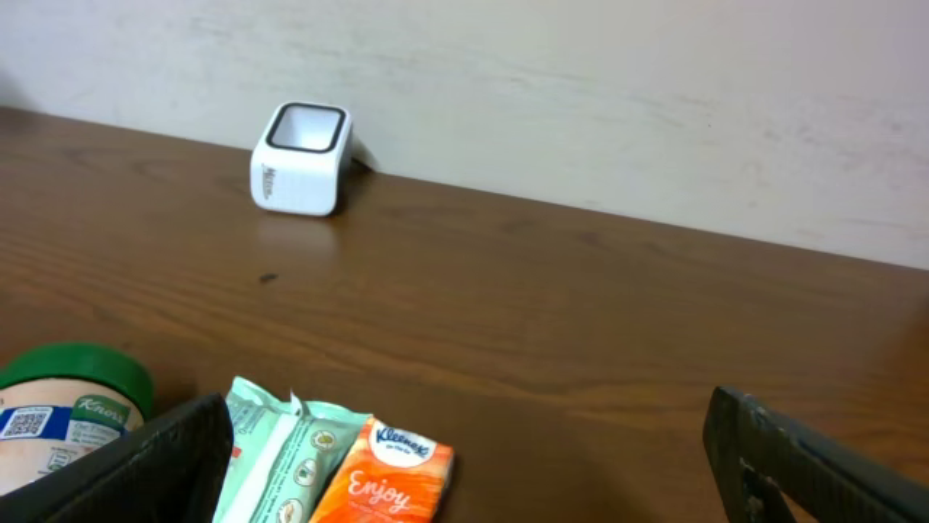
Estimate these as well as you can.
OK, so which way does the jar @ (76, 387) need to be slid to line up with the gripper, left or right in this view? Right
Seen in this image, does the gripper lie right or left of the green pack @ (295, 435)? Right
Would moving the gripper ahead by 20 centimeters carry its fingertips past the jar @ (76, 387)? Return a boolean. True
